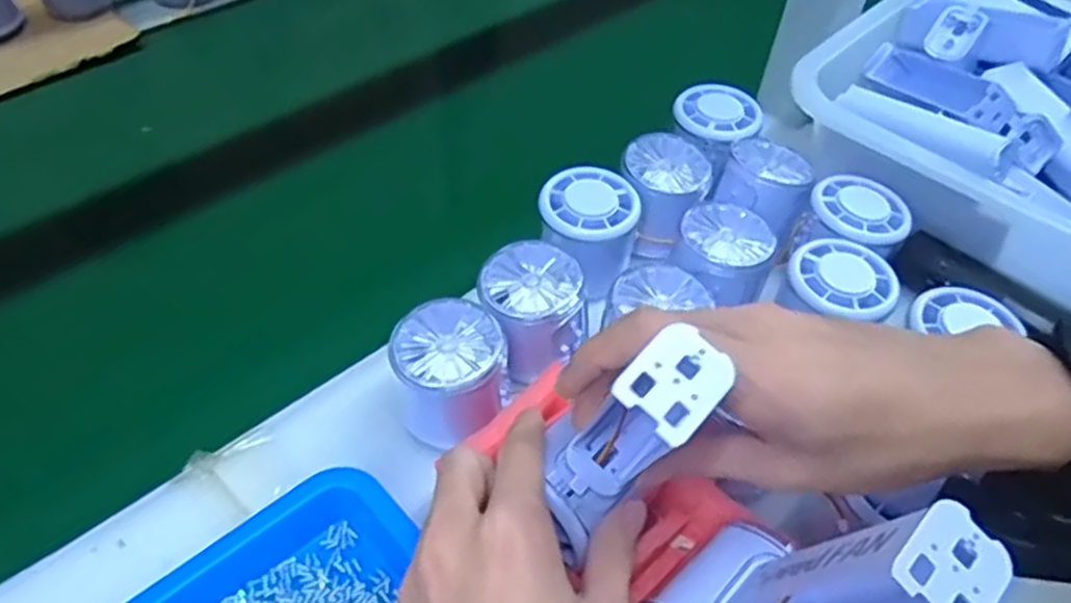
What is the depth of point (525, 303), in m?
0.39
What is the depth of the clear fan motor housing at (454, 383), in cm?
38.5
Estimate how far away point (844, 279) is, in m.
0.41
